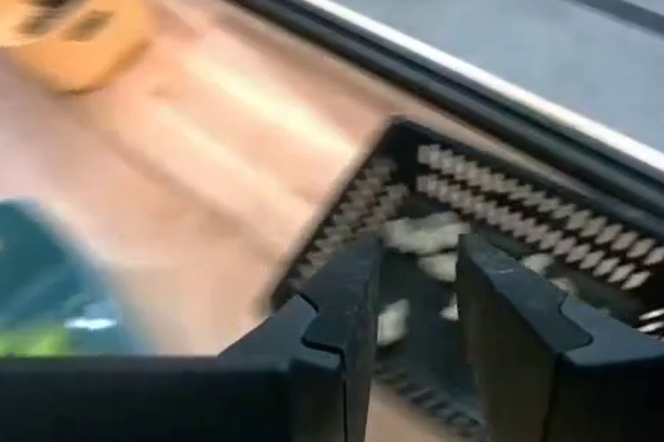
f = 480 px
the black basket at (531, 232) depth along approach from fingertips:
4.6 in.
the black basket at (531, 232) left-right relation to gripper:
Right.
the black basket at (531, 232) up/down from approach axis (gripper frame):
2.0 in down.
